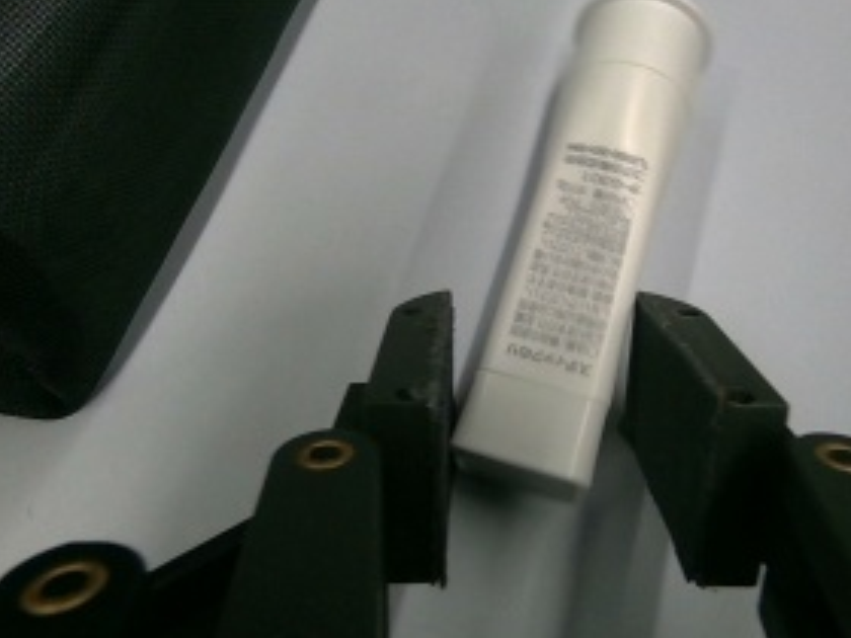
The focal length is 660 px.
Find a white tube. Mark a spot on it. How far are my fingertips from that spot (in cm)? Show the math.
Where the fingertips would meet: pixel (546, 341), depth ≈ 11.2 cm
White tube: pixel (527, 432), depth ≈ 8.8 cm
Forward = object depth - fingertip depth = 8.8 - 11.2 = -2.4 cm
Right of the fingertips ≈ -0.5 cm
Down from the fingertips ≈ 1.1 cm
Straight-line distance = √(forward² + right² + down²) = √((-2.4)² + (-0.5)² + 1.1²) = 2.7 cm
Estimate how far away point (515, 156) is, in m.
0.137
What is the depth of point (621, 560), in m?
0.103
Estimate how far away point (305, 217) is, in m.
0.130
